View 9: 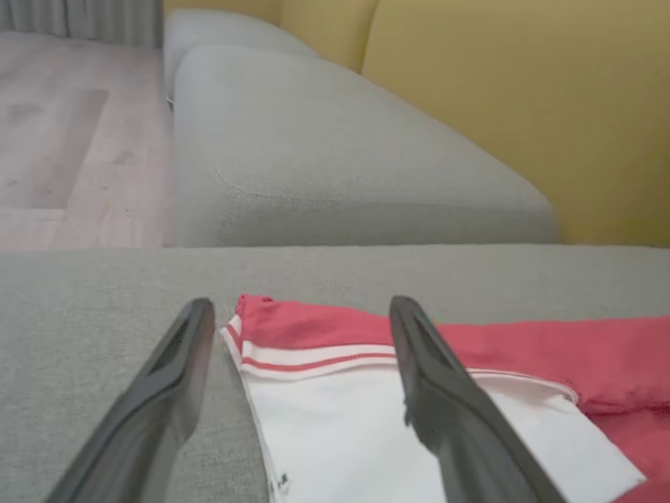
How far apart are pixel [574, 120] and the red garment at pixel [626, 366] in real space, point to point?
About 24.1 in, straight-line.
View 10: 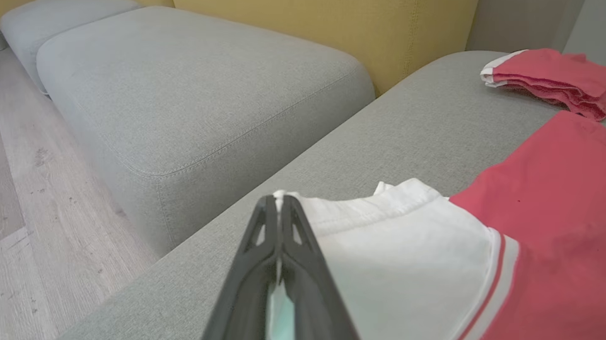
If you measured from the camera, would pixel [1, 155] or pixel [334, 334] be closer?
The closer one is pixel [334, 334].
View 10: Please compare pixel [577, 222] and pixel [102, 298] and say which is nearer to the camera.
Pixel [577, 222], it seems.
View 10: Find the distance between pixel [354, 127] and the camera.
About 18.1 in from the camera.
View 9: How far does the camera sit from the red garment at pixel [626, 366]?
10.2 in, roughly.
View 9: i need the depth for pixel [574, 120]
Estimated at 29.8 in.
